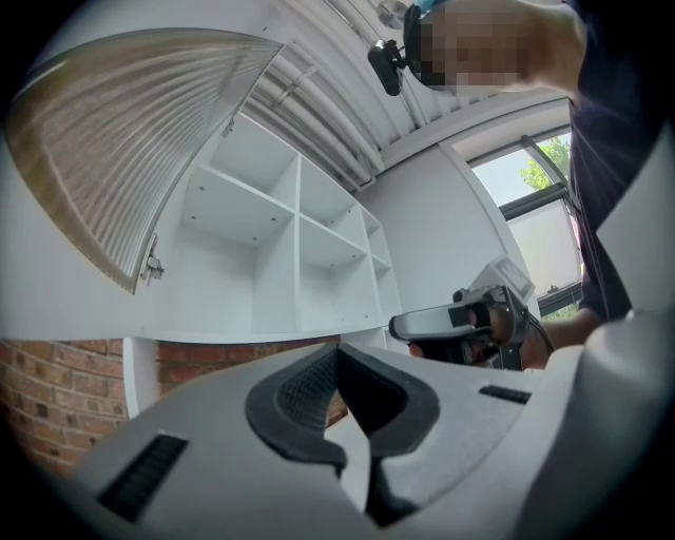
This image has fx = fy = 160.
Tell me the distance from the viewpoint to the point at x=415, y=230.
Its depth is about 118.6 cm.
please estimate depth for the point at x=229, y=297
About 42.5 cm.
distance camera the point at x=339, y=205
Approximately 83.6 cm.
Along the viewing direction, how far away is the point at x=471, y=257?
Approximately 88.2 cm.
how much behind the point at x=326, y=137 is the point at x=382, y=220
My estimate is 45.5 cm.
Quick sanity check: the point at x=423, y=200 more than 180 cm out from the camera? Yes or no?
no
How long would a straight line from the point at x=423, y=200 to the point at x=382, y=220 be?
About 40.0 cm.
